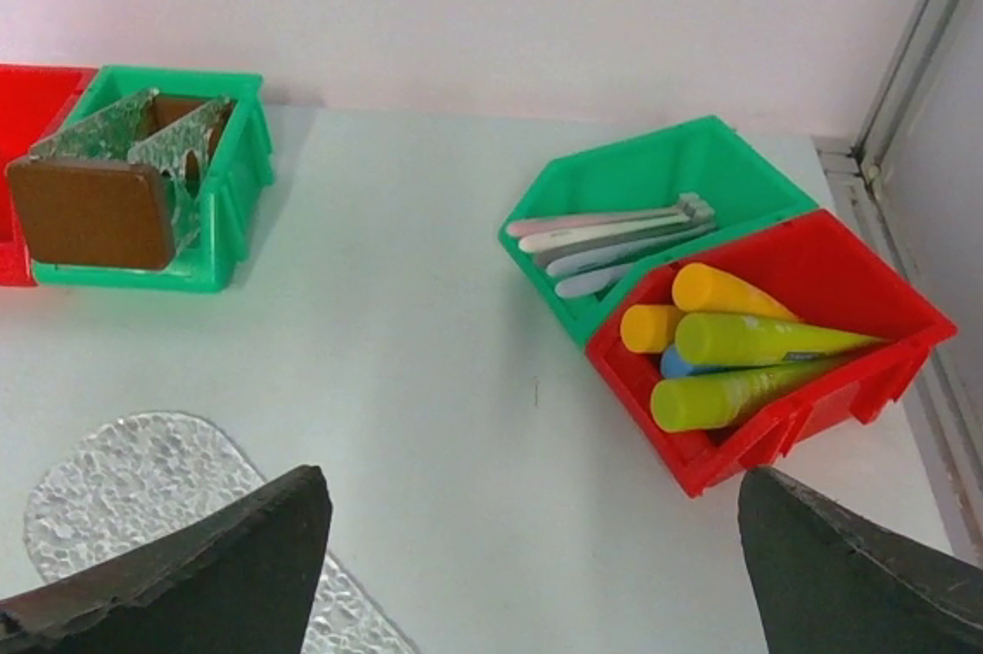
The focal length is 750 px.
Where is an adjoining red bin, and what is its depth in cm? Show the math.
Position in the image: (804, 261)
Edges: (624, 404), (906, 283)
Size in the image = √((906 − 624)² + (404 − 283)²) = 307 px
Actual size ≈ 18.4 cm
Depth = focal length × actual size / size in the image = 750 × 18.4 / 307 = 45.0 cm
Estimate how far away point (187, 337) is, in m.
0.498
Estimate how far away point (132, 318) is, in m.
0.508
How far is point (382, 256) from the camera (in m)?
0.556
